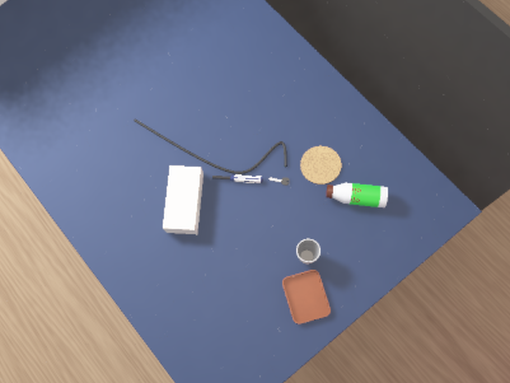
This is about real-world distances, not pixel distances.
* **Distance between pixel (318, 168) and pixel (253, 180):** 6.0 inches
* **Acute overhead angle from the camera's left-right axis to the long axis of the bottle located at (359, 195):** 7°
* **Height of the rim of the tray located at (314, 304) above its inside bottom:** 0.3 inches
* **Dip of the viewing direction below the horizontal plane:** 72°
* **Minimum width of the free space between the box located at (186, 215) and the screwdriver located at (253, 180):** 0.9 inches
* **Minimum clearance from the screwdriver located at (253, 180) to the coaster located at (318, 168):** 3.6 inches
